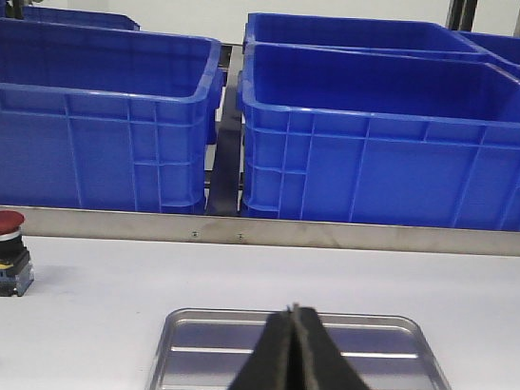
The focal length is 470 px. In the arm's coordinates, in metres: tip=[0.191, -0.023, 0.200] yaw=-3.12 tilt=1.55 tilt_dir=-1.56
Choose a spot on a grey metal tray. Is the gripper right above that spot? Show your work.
Grey metal tray: at (205, 344)
Going straight down, the gripper lands: below the image
Gap right in the image ≈ -0.065 m
Gap up in the image ≈ 0.242 m
Image right, in the arm's axes = (cos(yaw), sin(yaw)) = (cos(-3.12), sin(-3.12)) = (-1.000, -0.022)
Image up, in the arm's axes = (-sin(yaw), cos(yaw)) = (0.022, -1.000)
Move = gap right × image right + gap up × image up = -0.065 × (-1.000, -0.022) + 0.242 × (0.022, -1.000) = (0.070, -0.241) m
Target = tip + move = (0.191, -0.023) + (0.070, -0.241) = (0.261, -0.264) m
Distance to move = √(0.070² + (-0.241)²) = 0.251 m
Lined up (within 0.02 m)? 0.251 ≥ 0.02, so no
